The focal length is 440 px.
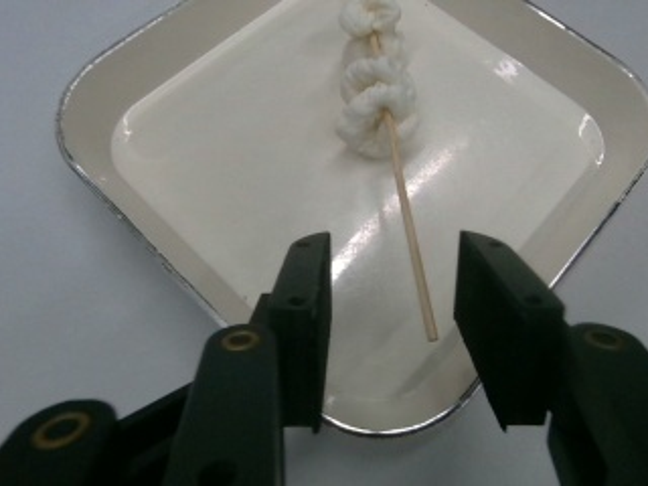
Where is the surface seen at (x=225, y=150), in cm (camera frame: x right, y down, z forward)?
(-3.3, -3.1, 15.1)

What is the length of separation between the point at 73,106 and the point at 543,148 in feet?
0.51

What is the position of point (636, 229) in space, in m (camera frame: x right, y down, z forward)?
(0.105, -0.004, 0.141)

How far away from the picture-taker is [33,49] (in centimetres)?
17.0

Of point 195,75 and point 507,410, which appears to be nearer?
point 507,410

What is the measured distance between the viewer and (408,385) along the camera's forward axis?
12.2cm

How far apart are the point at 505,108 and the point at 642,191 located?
0.183 feet

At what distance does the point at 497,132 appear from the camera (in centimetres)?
15.3

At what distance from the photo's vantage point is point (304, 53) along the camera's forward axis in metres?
0.17

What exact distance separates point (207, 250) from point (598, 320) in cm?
12.3

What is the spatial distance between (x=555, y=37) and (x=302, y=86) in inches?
3.62

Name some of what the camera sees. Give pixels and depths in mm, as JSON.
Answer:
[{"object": "shallow white tray", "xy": [565, 217], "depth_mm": 140}, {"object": "thin wooden skewer", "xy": [410, 233], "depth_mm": 135}]

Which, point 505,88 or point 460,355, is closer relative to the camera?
point 460,355

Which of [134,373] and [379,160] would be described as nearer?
[134,373]

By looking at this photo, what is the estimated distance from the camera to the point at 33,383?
0.13 metres

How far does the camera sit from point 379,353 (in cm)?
12.7

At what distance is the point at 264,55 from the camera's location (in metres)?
0.17

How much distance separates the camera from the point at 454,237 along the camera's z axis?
13.9cm
